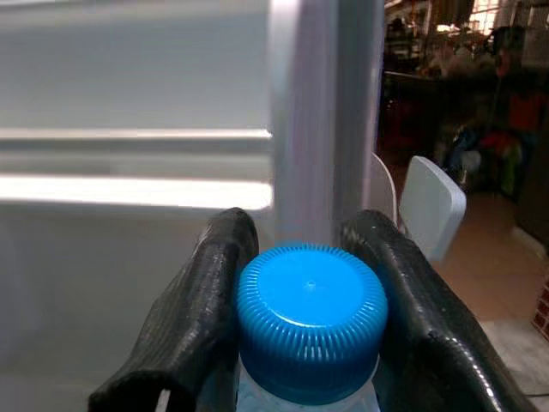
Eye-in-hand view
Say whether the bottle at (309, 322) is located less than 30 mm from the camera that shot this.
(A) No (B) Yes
A
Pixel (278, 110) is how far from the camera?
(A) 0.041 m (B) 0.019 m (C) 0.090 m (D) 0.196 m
D
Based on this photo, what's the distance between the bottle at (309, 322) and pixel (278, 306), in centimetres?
0.6 cm
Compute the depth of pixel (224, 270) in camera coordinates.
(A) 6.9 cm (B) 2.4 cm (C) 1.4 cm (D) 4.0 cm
A
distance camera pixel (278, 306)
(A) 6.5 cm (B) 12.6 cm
A
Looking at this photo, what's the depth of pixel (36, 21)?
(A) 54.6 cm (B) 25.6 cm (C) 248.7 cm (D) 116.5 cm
B
